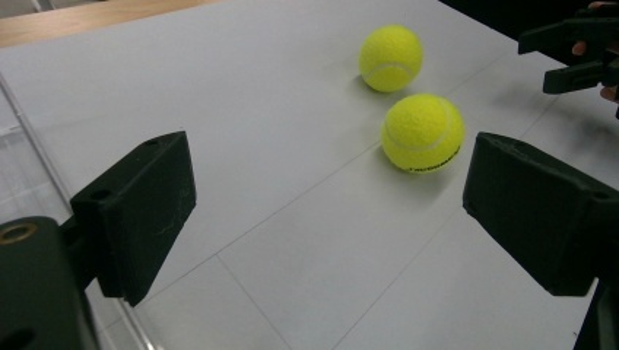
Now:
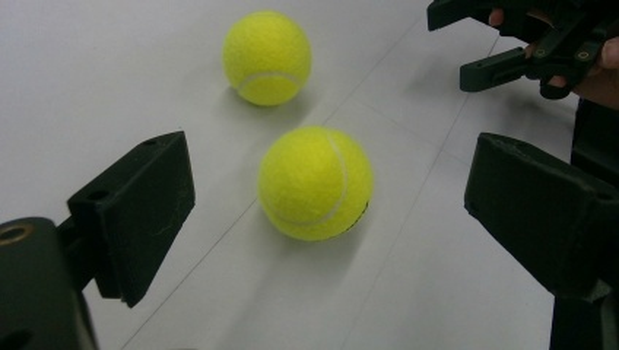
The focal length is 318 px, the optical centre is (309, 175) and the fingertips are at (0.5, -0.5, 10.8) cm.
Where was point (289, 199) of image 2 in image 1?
[409, 130]
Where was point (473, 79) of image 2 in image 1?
[555, 83]
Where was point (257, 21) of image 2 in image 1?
[392, 29]
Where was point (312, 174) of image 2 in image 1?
[427, 115]
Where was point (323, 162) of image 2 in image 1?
[435, 109]
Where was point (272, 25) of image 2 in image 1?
[402, 33]
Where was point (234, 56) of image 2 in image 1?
[371, 50]
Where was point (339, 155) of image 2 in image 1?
[446, 108]
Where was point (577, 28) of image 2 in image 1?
out of view
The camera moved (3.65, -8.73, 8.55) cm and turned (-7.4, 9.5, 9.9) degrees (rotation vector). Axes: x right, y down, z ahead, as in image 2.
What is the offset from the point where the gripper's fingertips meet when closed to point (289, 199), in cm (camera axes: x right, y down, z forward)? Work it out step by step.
Same point in image 1: (409, 130)
Lens distortion: small
Corrected for the turn = (409, 130) rotated by (7.4, -9.5, -9.9) degrees = (343, 77)
Parallax in y = 77 - 199 = -122 px
Pixels from centre = 77 - 175 = -98 px
Depth = (focal length × move down - pixels from centre × move ahead) / parallax = (318 × (-8.73) - (-98) × 8.55) / (-122) = (-2776.14 - (-837.9)) / (-122) = -1938.24 / (-122) = 15.9 cm
Right of the camera = (x - centre x) × depth / focal length = (289 - 309) × 15.9 / 318 = -1.0 cm
Down from the camera = (y - centre y) × depth / focal length = (199 - 175) × 15.9 / 318 = 1.2 cm
From the fingertips = (right, down, depth) - fingertips = (-1.0, 1.2, 15.9) - (0.5, -0.5, 10.8) = (-1.5, 1.7, 5.1) cm
Between the fingers? no
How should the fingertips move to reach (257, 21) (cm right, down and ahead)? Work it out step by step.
Same point in image 1: (392, 29)
Lens distortion: small
Corrected for the turn = (392, 29) rotated by (7.4, -9.5, -9.9) degrees = (311, -28)
Parallax in x = 311 - 257 = 54 px
Pixels from centre = 311 - 309 = 2 px
Depth = (focal length × move right - pixels from centre × move ahead) / parallax = (318 × 3.65 - 2 × 8.55) / 54 = (1160.7 - 17.1) / 54 = 1143.6 / 54 = 21.2 cm
Right of the camera = (x - centre x) × depth / focal length = (257 - 309) × 21.2 / 318 = -3.5 cm
Down from the camera = (y - centre y) × depth / focal length = (21 - 175) × 21.2 / 318 = -10.3 cm
From the fingertips = (right, down, depth) - fingertips = (-3.5, -10.3, 21.2) - (0.5, -0.5, 10.8) = (-4.0, -9.8, 10.4) cm
Between the fingers? no
